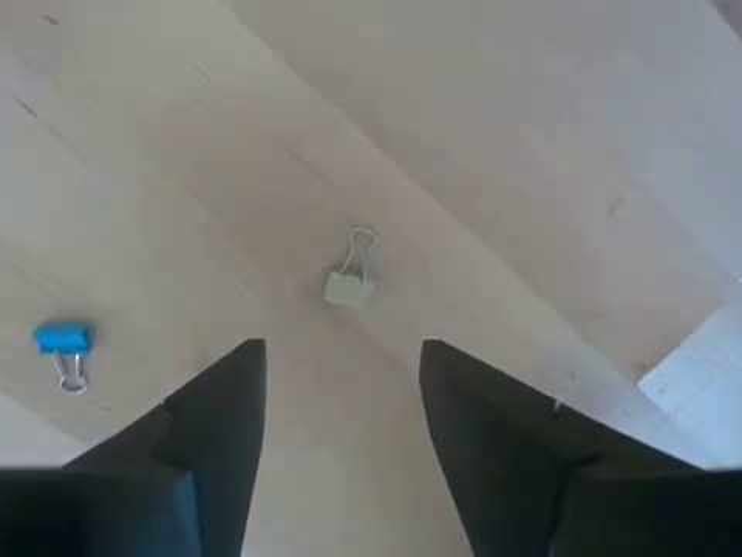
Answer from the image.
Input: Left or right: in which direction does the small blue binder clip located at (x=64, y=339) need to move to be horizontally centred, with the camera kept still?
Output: right
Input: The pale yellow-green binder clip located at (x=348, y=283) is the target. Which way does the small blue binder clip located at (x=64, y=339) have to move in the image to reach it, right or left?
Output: right
